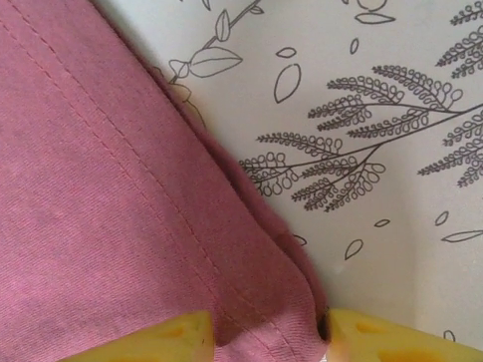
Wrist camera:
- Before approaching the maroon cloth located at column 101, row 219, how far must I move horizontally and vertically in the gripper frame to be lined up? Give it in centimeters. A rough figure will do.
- Left 4 cm, up 2 cm.
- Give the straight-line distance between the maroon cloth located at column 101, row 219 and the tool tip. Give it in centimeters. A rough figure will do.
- 5 cm.
